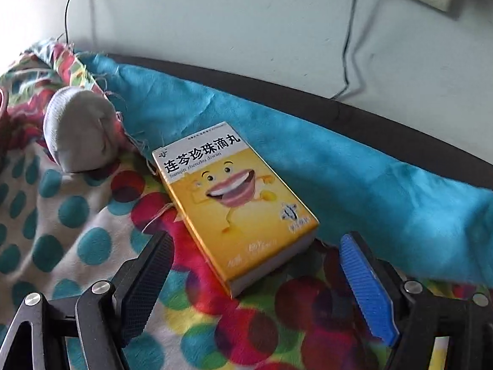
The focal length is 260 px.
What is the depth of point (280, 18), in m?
0.21
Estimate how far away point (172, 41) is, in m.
0.27
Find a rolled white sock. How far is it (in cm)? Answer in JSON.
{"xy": [81, 135], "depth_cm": 14.5}
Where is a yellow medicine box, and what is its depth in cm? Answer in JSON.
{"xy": [236, 208], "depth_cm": 11.9}
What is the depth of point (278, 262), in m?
0.12
